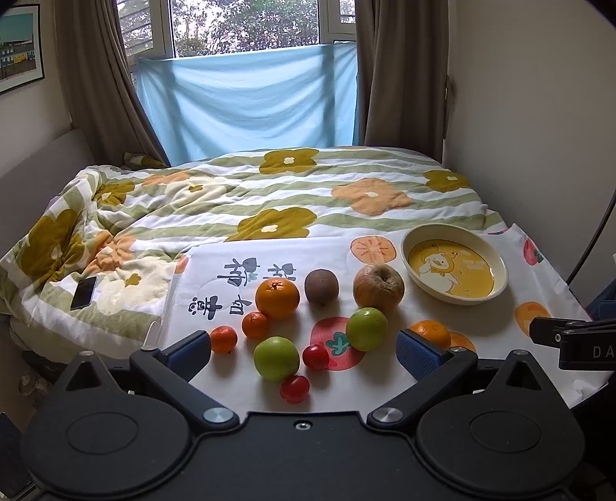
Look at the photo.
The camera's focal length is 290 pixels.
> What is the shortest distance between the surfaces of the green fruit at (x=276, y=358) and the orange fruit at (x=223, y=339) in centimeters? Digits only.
4.6
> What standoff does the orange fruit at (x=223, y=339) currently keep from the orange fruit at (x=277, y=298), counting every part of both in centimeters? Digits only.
4.4
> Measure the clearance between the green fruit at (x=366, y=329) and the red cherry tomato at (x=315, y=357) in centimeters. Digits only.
3.1
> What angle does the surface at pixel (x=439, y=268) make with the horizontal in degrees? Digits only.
1
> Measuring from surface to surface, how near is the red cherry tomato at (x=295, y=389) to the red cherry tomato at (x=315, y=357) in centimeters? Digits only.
1.8
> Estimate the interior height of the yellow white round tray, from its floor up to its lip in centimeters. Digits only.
2.9
